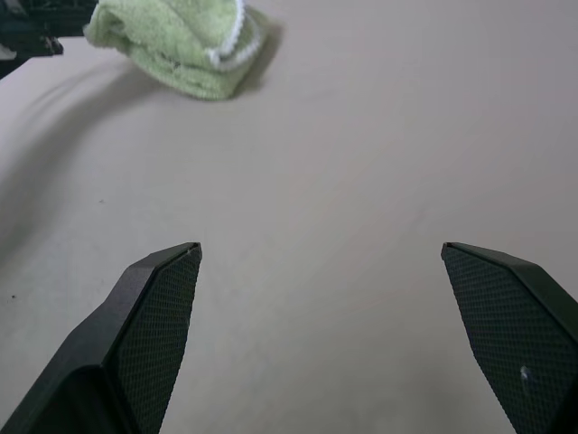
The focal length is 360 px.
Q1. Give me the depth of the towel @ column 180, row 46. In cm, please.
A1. The towel @ column 180, row 46 sits about 28.3 cm away.

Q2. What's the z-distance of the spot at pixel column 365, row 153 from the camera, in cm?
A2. About 20.6 cm from the camera.

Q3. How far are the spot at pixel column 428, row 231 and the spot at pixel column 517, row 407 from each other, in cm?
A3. The distance is about 9.8 cm.

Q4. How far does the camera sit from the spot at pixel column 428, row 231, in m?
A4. Depth: 0.162 m.

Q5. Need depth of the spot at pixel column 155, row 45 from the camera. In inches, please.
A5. Roughly 11.4 in from the viewpoint.

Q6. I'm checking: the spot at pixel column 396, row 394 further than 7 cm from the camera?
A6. yes

